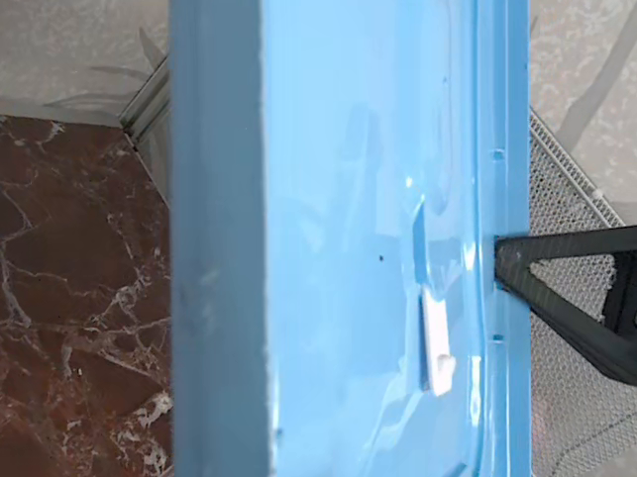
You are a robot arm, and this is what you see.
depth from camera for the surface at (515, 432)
~11.4 inches.
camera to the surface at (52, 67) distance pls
~28.9 inches.
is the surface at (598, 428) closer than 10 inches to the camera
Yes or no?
No.
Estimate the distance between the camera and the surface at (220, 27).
~3.3 inches.
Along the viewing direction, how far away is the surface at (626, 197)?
~26.2 inches.
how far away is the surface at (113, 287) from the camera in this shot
~25.3 inches.
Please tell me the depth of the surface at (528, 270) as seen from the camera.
~11.7 inches.
